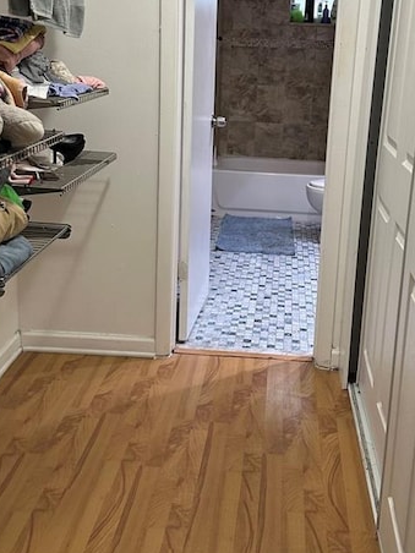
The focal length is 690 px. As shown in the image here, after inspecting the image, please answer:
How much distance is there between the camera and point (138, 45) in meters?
2.50

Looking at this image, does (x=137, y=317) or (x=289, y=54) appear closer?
(x=137, y=317)

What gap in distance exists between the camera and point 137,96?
2.57m

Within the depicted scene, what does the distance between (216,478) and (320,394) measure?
66 cm

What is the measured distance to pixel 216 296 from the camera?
3.60 m

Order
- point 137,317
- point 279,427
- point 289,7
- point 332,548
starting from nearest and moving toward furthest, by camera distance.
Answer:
point 332,548
point 279,427
point 137,317
point 289,7

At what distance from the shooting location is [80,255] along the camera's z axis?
2.79 meters

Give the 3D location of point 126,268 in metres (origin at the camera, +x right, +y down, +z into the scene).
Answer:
(-0.32, -0.04, 2.78)

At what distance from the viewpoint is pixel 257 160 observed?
565 cm

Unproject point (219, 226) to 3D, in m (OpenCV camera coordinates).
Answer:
(0.09, -0.36, 4.91)

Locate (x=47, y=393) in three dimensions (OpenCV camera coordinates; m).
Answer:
(-0.58, 0.42, 2.60)

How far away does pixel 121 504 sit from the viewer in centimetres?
203

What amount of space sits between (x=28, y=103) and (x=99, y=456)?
3.64ft

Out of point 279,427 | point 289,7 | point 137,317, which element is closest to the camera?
point 279,427

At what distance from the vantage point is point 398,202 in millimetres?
1935

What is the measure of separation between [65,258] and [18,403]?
592 mm

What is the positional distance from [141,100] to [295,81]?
3.21 metres

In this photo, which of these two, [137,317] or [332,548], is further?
[137,317]

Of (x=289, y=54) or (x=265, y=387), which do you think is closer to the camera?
(x=265, y=387)

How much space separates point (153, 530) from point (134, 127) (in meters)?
1.42

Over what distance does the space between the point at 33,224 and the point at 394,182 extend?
1.14 m

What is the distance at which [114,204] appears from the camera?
107 inches

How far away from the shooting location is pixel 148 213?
2705 mm
